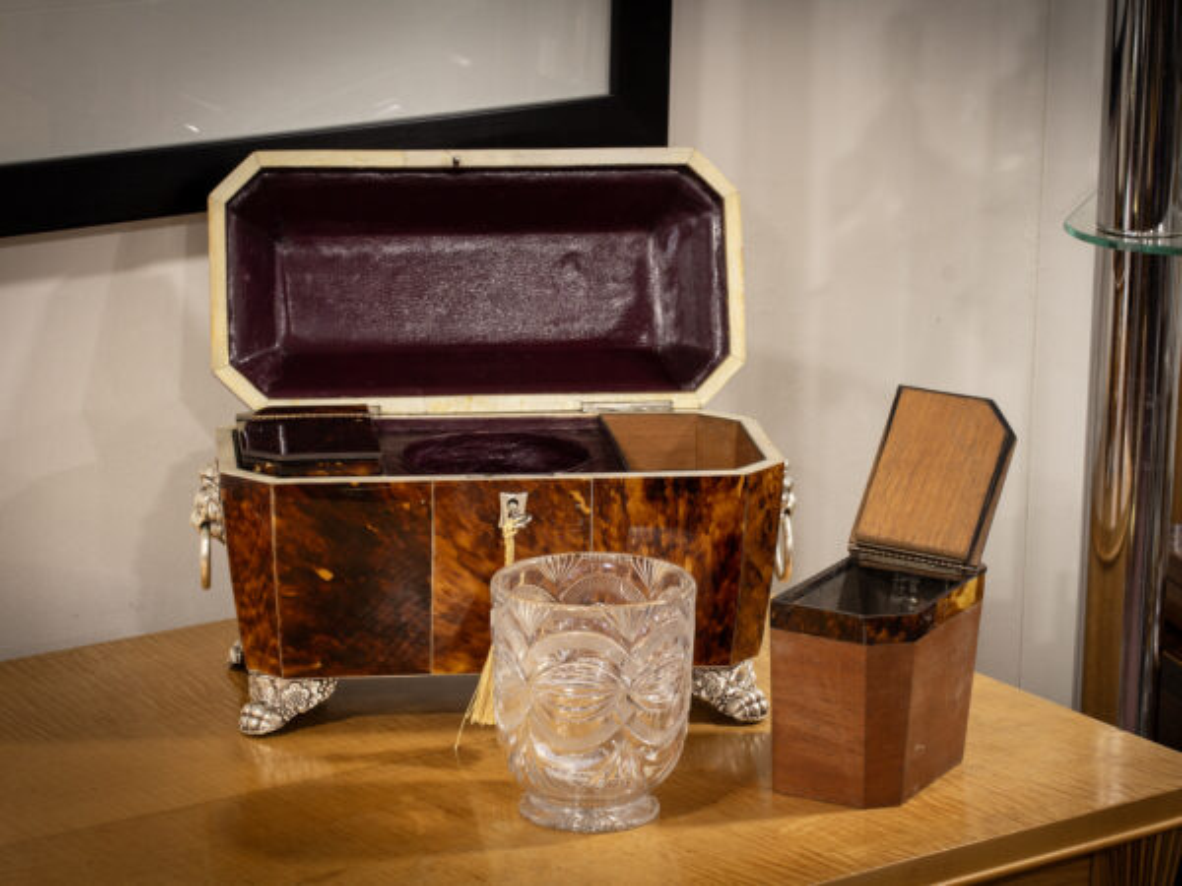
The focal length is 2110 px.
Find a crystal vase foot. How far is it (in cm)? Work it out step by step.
Pixel: (590, 814)
Endpoints: (519, 810), (656, 814)
Size in pixels = √((656 - 519)² + (814 - 810)²) = 137 px
Real size ≈ 6.7 cm
Depth = focal length · real size / size in pixels = 2110 · 6.7 / 137 = 103.2 cm
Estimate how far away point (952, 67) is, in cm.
149.0
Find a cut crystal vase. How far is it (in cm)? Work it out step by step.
Pixel: (591, 684)
Endpoints: (588, 831), (595, 554)
Size in pixels = √((595 - 588)² + (831 - 554)²) = 277 px
Real size ≈ 13.3 cm
Depth = focal length · real size / size in pixels = 2110 · 13.3 / 277 = 101.3 cm
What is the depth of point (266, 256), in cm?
126.6
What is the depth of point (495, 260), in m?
1.31
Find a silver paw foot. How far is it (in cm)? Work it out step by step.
Pixel: (280, 701)
Endpoints: (239, 717), (335, 682)
Size in pixels = √((335 - 239)² + (717 - 682)²) = 102 px
Real size ≈ 5.4 cm
Depth = focal length · real size / size in pixels = 2110 · 5.4 / 102 = 111.7 cm
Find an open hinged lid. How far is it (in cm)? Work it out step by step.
Pixel: (477, 278)
Endpoints: (213, 278), (741, 278)
Size in pixels = 741 - 213 = 528 px
Real size ≈ 32.1 cm
Depth = focal length · real size / size in pixels = 2110 · 32.1 / 528 = 128.3 cm
